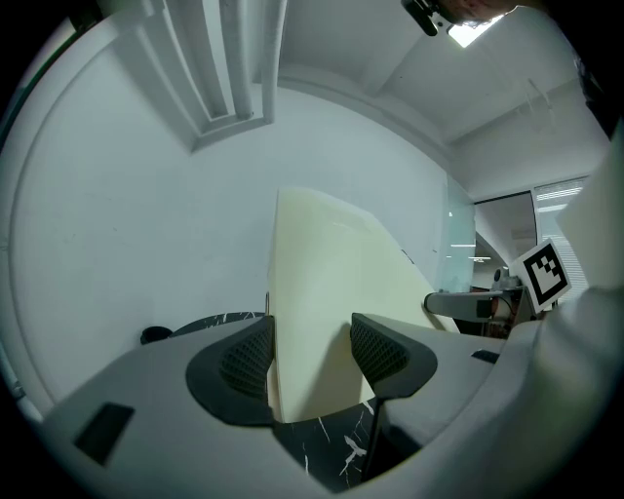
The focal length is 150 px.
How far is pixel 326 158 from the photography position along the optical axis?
107.2cm

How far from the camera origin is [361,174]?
44.42 inches

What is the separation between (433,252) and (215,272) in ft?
6.335

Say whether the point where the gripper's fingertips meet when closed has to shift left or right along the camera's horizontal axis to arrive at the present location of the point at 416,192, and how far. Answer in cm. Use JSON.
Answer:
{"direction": "right", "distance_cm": 104.6}

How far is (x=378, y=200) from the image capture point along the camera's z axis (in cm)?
115.0

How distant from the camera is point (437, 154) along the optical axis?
5.425 feet

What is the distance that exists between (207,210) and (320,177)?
853 millimetres

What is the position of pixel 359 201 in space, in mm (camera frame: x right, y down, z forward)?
(370, -361, 1111)

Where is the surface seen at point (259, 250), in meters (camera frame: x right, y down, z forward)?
(-0.351, 0.030, 0.941)

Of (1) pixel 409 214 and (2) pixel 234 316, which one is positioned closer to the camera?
(2) pixel 234 316

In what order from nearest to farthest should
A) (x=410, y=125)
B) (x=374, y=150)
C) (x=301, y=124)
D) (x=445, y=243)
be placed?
1. (x=301, y=124)
2. (x=374, y=150)
3. (x=445, y=243)
4. (x=410, y=125)

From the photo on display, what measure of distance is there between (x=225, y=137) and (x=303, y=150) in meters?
0.651

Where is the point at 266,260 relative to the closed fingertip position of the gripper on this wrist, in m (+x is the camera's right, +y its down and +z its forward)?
(-0.314, 0.041, 0.837)

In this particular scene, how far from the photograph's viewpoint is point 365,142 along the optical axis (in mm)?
1161

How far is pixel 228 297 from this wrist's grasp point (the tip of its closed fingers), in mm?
1001

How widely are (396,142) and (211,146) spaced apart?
5.793 feet

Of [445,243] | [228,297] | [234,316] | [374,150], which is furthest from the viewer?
[445,243]

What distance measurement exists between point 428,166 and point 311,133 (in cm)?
140.7

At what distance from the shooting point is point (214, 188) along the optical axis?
0.896 meters

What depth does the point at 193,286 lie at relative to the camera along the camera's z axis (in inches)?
32.52

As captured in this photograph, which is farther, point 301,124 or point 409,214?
point 409,214

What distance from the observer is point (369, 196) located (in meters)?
1.132

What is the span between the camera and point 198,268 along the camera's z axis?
0.843 m

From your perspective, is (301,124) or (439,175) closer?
(301,124)

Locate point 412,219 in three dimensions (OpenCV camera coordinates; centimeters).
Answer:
(94.8, -25.3, 122.3)

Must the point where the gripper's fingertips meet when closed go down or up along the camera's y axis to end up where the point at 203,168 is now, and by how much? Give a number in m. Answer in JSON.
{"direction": "up", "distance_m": 0.647}

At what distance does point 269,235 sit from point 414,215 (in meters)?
1.318
